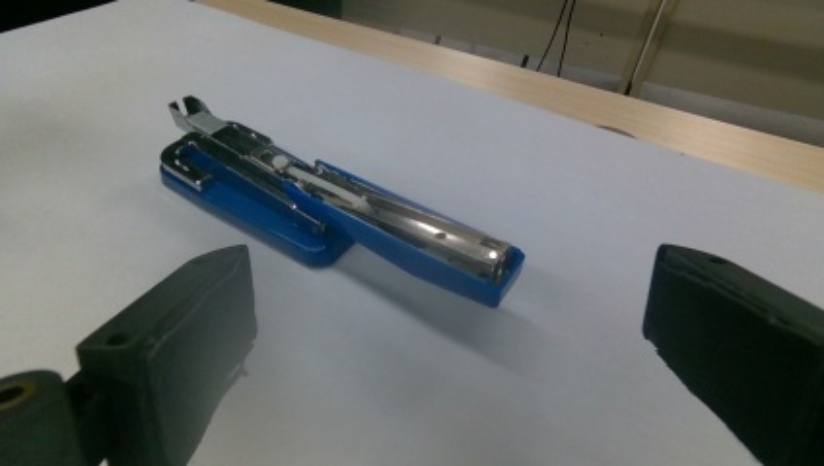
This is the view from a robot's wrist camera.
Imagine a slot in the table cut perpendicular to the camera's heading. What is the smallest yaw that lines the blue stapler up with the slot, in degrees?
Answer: 35
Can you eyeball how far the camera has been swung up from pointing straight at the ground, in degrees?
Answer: 44
